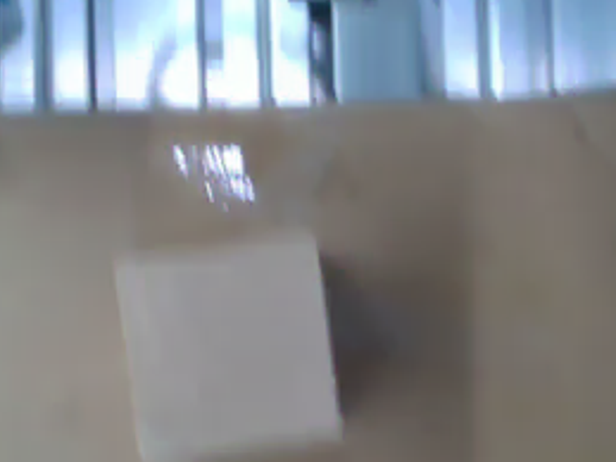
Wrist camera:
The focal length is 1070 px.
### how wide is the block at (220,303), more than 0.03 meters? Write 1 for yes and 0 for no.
1

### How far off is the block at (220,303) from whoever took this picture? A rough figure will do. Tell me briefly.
The block at (220,303) is at a depth of 0.31 meters.

